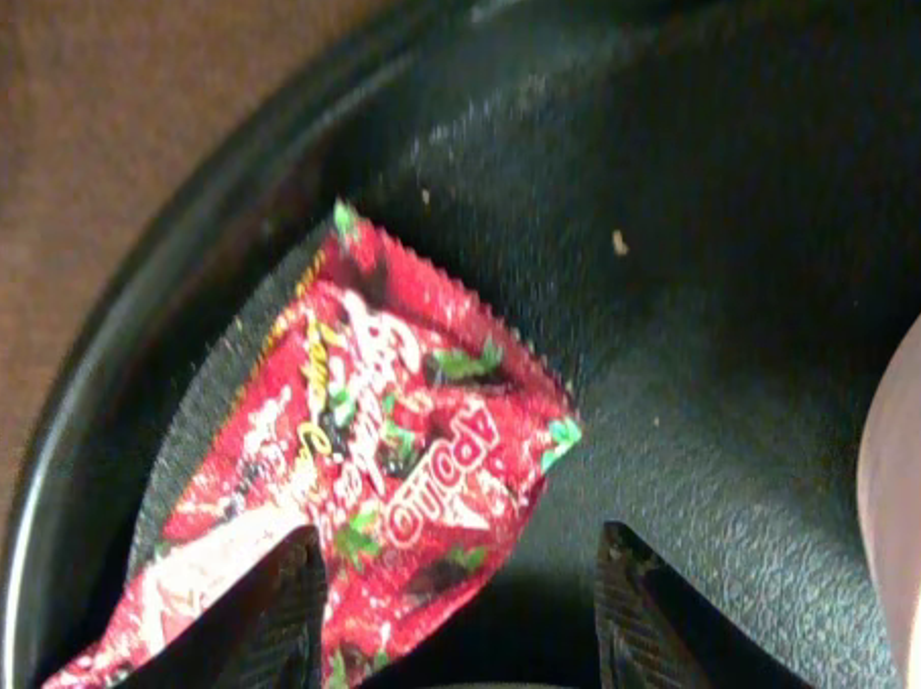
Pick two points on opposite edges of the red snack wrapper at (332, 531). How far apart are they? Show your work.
Actual span ≈ 5.4 cm
Edges: (207, 454), (457, 607)
Span in pixels = √((457 - 207)² + (607 - 454)²) = 293 px
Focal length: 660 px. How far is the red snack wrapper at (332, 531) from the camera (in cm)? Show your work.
Distance from the camera = focal length × actual span / span in pixels = 660 × 5.4 / 293 = 12.2 cm
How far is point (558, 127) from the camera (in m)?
0.11
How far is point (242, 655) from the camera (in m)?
0.06
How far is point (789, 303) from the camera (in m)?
0.11
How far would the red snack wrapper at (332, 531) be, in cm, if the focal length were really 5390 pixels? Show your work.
Distance from the camera = focal length × actual span / span in pixels = 5390 × 5.4 / 293 = 99.3 cm
